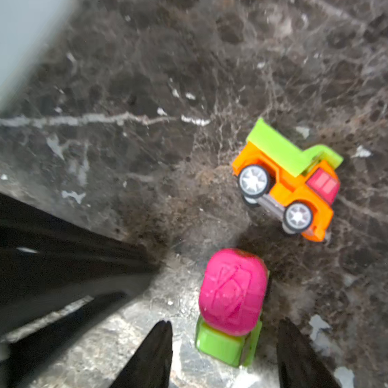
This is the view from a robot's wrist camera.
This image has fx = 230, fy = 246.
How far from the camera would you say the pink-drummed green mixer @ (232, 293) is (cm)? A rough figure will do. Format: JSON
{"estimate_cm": 8}
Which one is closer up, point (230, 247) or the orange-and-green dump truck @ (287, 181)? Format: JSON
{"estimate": "orange-and-green dump truck @ (287, 181)"}
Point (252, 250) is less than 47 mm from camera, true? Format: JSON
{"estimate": false}
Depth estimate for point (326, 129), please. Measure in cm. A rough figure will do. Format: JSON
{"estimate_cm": 11}
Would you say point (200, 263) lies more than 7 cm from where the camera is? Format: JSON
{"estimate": true}
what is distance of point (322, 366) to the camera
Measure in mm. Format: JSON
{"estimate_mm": 62}
